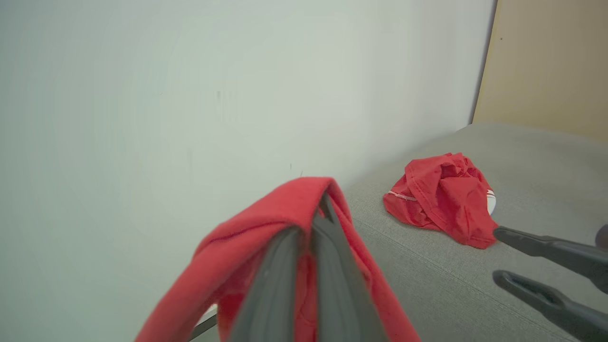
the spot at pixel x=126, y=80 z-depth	361 mm
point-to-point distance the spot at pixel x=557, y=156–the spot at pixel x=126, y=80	1151 mm
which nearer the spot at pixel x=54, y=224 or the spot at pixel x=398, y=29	the spot at pixel x=54, y=224
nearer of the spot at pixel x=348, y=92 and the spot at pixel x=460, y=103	the spot at pixel x=348, y=92
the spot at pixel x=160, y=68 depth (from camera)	386 mm
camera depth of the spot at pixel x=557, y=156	688 mm
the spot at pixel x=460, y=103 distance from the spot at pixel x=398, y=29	741 mm
